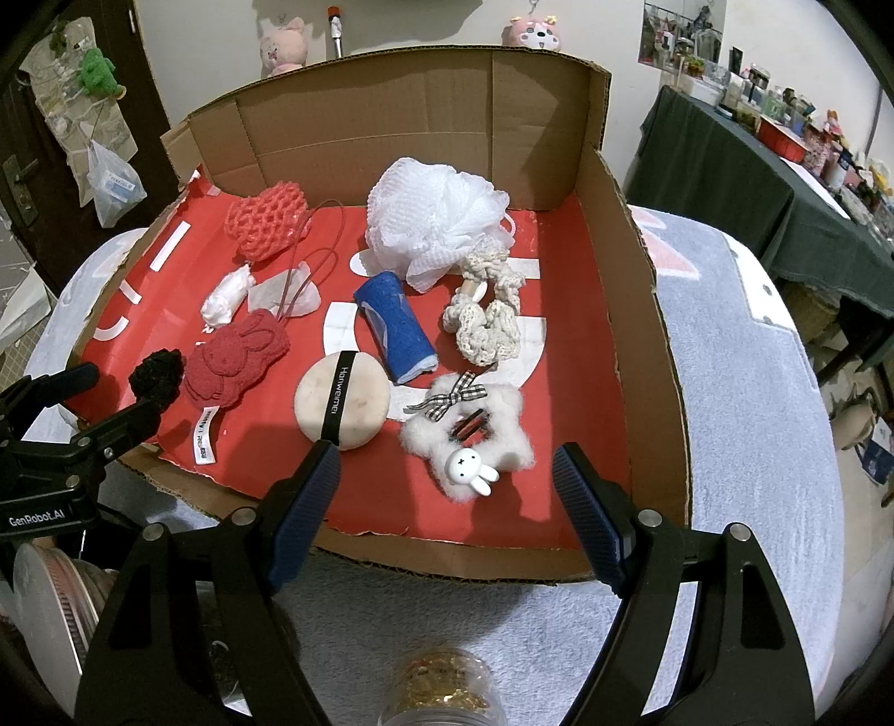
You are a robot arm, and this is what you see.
- What's the minimum gripper opening that fits around the blue roll?
A: 1.0 in B: 1.9 in C: 3.6 in
- A
- Which sits closer to the camera, the cardboard box or the round powder puff, in this frame?
A: the round powder puff B: the cardboard box
- B
- Tell me: the white fluffy bunny hair clip or the blue roll, which is nearer the camera?
A: the blue roll B: the white fluffy bunny hair clip
- B
- Checking: how far is the cream crochet scrunchie from my camera right now?
A: 6.7 in B: 9.7 in
- A
